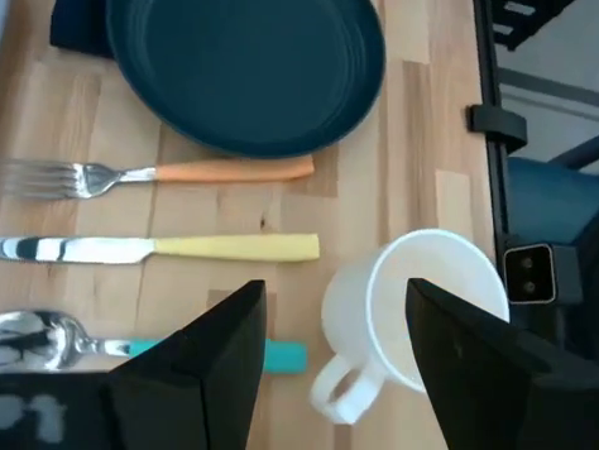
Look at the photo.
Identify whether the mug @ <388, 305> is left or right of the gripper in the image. Right
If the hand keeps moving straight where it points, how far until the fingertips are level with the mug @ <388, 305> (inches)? About 6.5 in
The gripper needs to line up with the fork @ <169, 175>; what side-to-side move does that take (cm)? 10.1 cm to the left
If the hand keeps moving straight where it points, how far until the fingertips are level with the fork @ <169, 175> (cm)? About 17.5 cm
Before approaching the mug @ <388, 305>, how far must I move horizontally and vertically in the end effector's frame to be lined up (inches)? 2.0 in to the right, 4.0 in down
